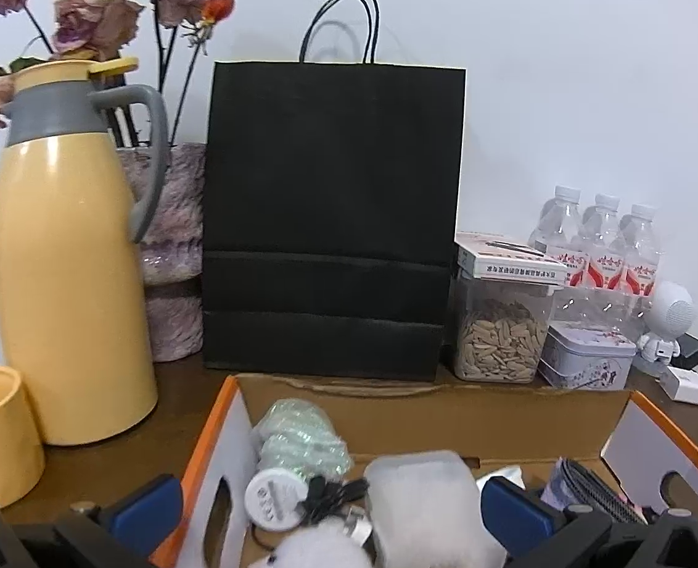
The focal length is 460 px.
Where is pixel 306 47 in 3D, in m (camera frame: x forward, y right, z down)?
(0.486, -0.046, -0.280)

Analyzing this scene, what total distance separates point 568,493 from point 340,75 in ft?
1.334

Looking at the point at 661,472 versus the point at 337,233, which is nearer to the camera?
the point at 661,472

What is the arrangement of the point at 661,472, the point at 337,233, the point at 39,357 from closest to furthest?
the point at 661,472, the point at 39,357, the point at 337,233

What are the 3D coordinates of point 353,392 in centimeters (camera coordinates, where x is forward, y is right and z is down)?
(31.7, 0.3, 7.6)

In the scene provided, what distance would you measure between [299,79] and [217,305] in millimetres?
249

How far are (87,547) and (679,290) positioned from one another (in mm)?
697

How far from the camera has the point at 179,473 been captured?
0.305m

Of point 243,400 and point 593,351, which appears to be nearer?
point 243,400

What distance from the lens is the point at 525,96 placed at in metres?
0.524

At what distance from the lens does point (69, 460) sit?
30.0 centimetres

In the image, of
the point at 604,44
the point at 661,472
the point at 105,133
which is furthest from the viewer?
the point at 604,44

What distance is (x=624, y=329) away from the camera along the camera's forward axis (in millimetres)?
557

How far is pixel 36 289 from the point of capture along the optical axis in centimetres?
28.7

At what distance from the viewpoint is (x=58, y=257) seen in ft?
0.952

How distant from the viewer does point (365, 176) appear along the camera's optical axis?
44.3 centimetres

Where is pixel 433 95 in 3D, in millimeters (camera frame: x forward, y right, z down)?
(417, 82, -187)

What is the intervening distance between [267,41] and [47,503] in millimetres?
534

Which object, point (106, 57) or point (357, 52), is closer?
point (106, 57)

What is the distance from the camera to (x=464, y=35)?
0.506m

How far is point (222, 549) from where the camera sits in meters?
0.204

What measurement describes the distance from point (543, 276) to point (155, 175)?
1.150 ft

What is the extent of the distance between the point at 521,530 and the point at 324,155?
0.396 metres
